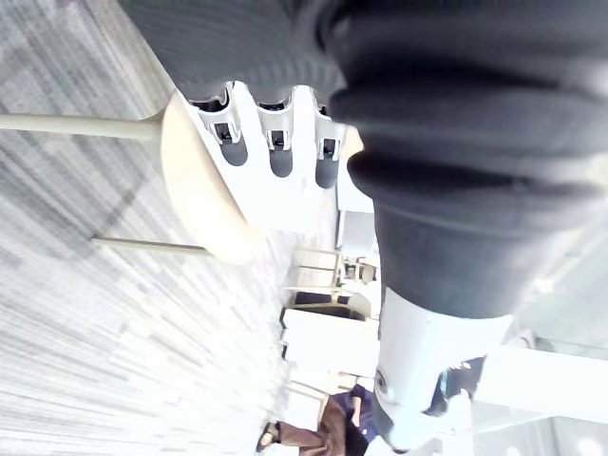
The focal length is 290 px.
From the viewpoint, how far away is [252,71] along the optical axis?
108mm

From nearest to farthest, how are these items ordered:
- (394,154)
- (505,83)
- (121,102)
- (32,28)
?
1. (505,83)
2. (394,154)
3. (32,28)
4. (121,102)

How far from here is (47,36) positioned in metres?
0.58

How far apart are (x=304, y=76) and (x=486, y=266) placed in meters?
0.09

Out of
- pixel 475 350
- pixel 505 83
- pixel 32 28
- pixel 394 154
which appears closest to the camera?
pixel 505 83

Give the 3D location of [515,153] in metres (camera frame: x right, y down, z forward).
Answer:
(0.050, -0.021, 0.072)

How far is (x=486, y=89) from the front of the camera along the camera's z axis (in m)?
0.07

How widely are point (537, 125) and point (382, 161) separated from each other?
0.04m

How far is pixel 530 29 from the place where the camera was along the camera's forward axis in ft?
0.18

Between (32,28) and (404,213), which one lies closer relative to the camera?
(404,213)

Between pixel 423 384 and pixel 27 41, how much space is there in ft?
2.86

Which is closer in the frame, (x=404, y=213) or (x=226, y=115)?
(x=404, y=213)

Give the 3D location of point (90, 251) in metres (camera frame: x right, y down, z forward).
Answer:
(-0.590, 0.039, 0.763)

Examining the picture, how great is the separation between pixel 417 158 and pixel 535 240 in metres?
0.05

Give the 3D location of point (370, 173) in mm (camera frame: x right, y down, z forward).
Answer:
(19, -21, 96)

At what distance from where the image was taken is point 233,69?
109mm

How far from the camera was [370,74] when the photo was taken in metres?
0.08

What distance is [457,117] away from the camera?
0.07 metres

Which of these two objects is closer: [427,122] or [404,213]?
[427,122]

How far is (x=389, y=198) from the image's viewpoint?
95mm

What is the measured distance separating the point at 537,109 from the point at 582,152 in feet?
0.06

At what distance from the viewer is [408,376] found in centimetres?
15.3

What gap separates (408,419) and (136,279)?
0.94 metres
